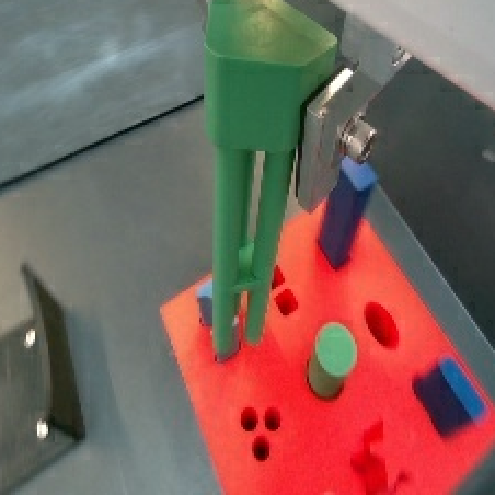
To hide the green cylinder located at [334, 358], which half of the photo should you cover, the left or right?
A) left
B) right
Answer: B
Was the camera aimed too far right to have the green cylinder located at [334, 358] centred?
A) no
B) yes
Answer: A
